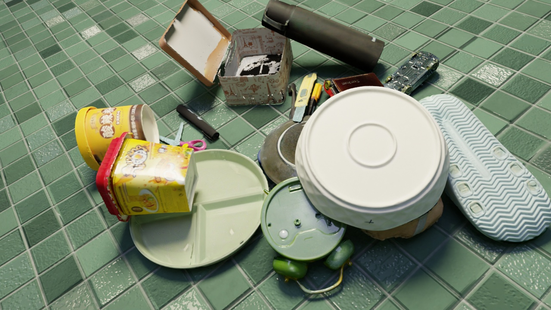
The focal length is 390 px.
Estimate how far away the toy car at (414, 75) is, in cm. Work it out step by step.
Opposite edges: (393, 89), (432, 53)
True span ≈ 10.2 cm
Span in pixels = sqrt((432 - 393)^2 + (89 - 53)^2) = 53 px
Depth = focal length * true span / span in pixels = 390 * 10.2 / 53 = 75.1 cm
